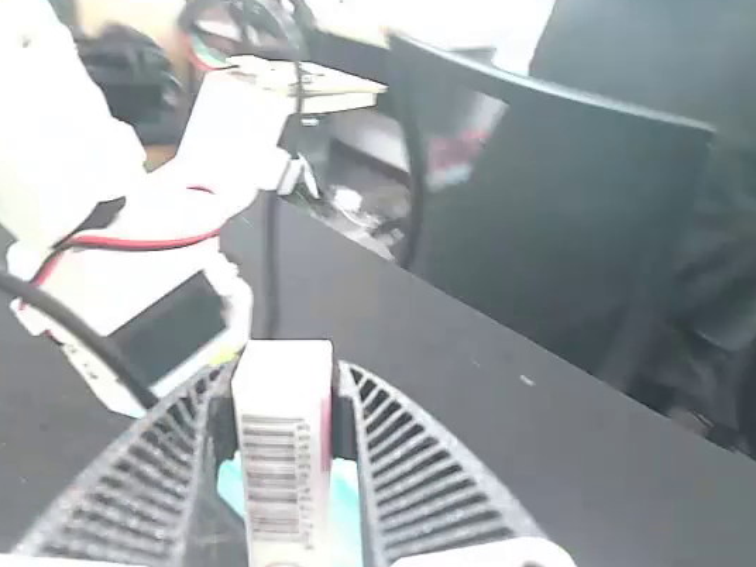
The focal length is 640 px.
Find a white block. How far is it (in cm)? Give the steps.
Pixel: (279, 471)
Edge pixels: (243, 476), (329, 476)
Size in the image = 329 − 243 = 86 px
Actual size ≈ 1.7 cm
Depth = focal length × actual size ÷ size in the image = 640 × 1.7 ÷ 86 = 12.7 cm
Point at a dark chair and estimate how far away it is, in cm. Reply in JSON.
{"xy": [545, 205], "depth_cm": 74.0}
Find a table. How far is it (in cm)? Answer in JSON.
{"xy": [474, 402], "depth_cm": 45.0}
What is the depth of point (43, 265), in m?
0.179
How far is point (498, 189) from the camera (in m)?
0.779
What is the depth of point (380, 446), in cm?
10.0
